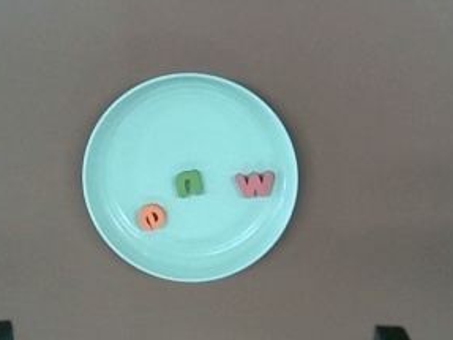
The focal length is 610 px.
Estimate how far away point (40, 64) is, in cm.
57.0
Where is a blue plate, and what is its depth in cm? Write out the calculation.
Position in the image: (183, 146)
Endpoints: (82, 177), (297, 177)
Size in pixels = 297 - 82 = 215 px
Actual size: about 19.8 cm
Depth = focal length * actual size / size in pixels = 610 * 19.8 / 215 = 56.2 cm
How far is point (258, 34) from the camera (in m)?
0.563
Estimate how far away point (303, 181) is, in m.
0.584
